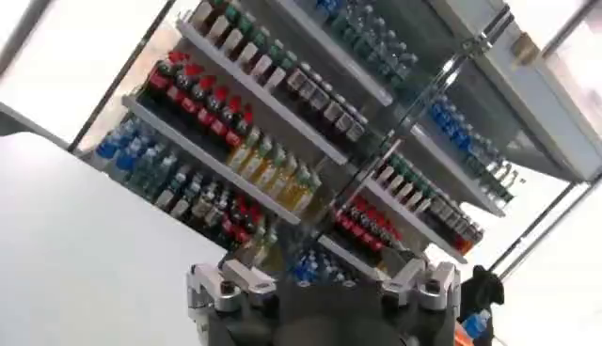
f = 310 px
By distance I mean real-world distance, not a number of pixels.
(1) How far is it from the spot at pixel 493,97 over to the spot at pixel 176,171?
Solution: Roughly 1.523 m
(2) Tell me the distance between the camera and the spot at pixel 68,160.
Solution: Roughly 0.515 m
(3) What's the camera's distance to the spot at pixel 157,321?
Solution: Roughly 0.380 m
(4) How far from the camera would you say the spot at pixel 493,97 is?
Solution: Roughly 1.492 m
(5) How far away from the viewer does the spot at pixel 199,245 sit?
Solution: Roughly 0.581 m
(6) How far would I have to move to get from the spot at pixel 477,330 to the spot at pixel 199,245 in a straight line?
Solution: Roughly 1.141 m
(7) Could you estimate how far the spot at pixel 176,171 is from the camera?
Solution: Roughly 1.347 m
